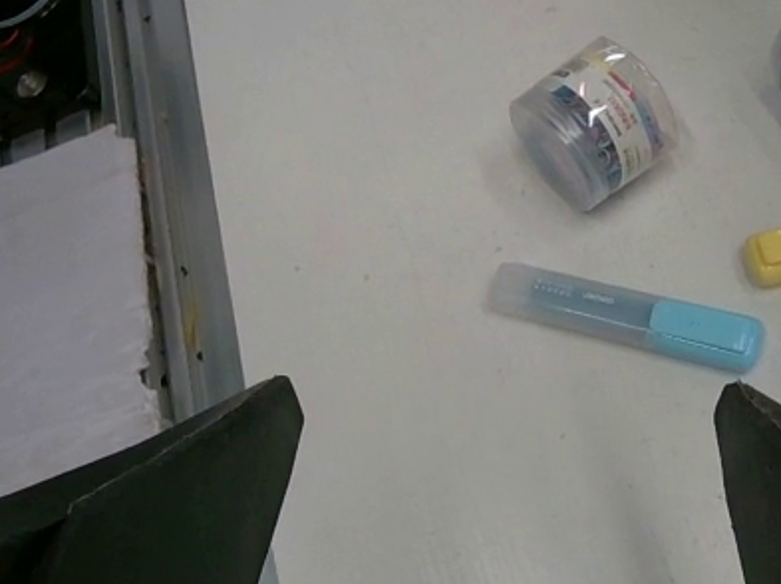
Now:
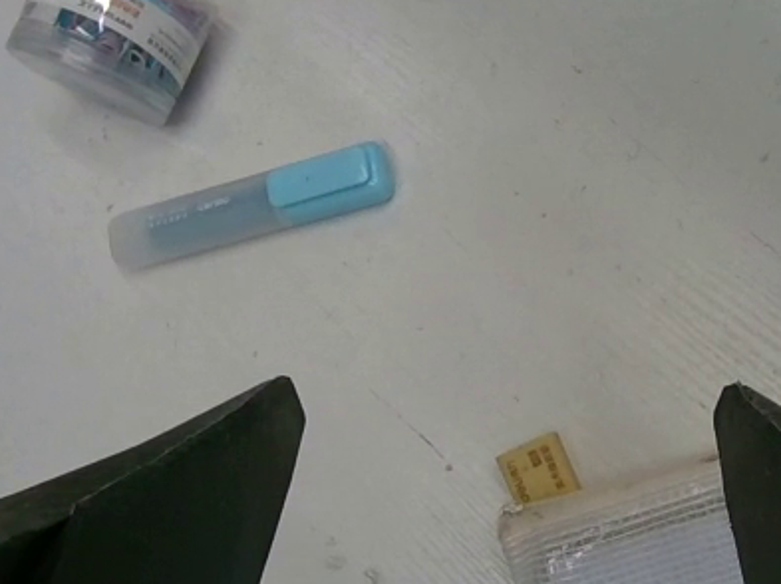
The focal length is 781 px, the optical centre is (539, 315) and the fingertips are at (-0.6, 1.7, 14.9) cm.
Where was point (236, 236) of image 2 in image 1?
[598, 331]
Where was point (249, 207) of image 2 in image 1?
[626, 316]
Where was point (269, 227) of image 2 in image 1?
[630, 340]
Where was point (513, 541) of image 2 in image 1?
out of view
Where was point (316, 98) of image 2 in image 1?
[718, 255]
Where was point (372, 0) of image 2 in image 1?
out of view
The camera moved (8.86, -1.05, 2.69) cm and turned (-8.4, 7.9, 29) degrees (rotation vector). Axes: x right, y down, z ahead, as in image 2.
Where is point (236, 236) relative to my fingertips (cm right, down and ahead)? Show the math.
Same point in image 1: (598, 331)
Lens distortion: small
Corrected for the turn = (598, 331) rotated by (8.4, -7.9, -29) degrees = (466, 217)
Shift in x = 466 − 236 = 230 px
Pixels from centre = 466 − 539 = -73 px
Depth = (focal length × move right − pixels from centre × move ahead) ÷ shift = (781 × 8.86 − (-73) × 2.69) ÷ 230 = (6919.66 − (-196.37)) ÷ 230 = 7116.03 ÷ 230 = 30.9 cm
Right of the camera = (x − centre x) × depth ÷ focal length = (236 − 539) × 30.9 ÷ 781 = -12.0 cm
Down from the camera = (y − centre y) × depth ÷ focal length = (236 − 315) × 30.9 ÷ 781 = -3.1 cm
Offset = (right, down, depth) − fingertips = (-12.0, -3.1, 30.9) − (-0.6, 1.7, 14.9) = (-11.4, -4.8, 16.0) cm
If I closed now, would that point be between the fingertips? no
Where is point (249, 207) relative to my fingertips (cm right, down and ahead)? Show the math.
Same point in image 1: (626, 316)
Lens distortion: small
Corrected for the turn = (626, 316) rotated by (8.4, -7.9, -29) degrees = (484, 190)
Shift in x = 484 − 249 = 235 px
Pixels from centre = 484 − 539 = -55 px
Depth = (focal length × move right − pixels from centre × move ahead) ÷ shift = (781 × 8.86 − (-55) × 2.69) ÷ 235 = (6919.66 − (-147.95)) ÷ 235 = 7067.61 ÷ 235 = 30.1 cm
Right of the camera = (x − centre x) × depth ÷ focal length = (249 − 539) × 30.1 ÷ 781 = -11.2 cm
Down from the camera = (y − centre y) × depth ÷ focal length = (207 − 315) × 30.1 ÷ 781 = -4.2 cm
Offset = (right, down, depth) − fingertips = (-11.2, -4.2, 30.1) − (-0.6, 1.7, 14.9) = (-10.6, -5.9, 15.2) cm
If I closed now, would that point be between the fingertips? no
